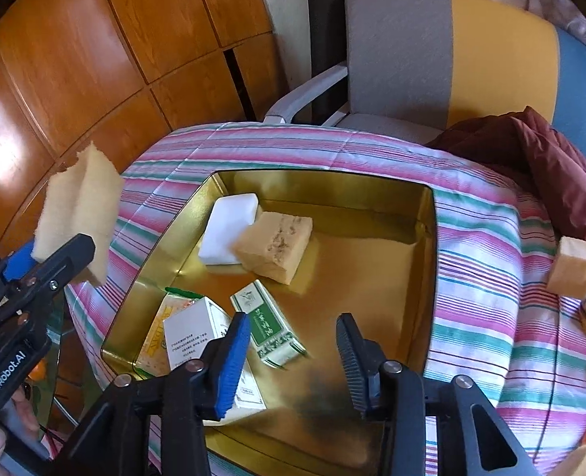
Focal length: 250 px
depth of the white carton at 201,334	17.2 centimeters
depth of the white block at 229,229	28.7 centimeters
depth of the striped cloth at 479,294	18.8 centimeters
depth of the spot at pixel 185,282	27.7 centimeters
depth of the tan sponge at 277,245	23.7 centimeters
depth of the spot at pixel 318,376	18.5 centimeters
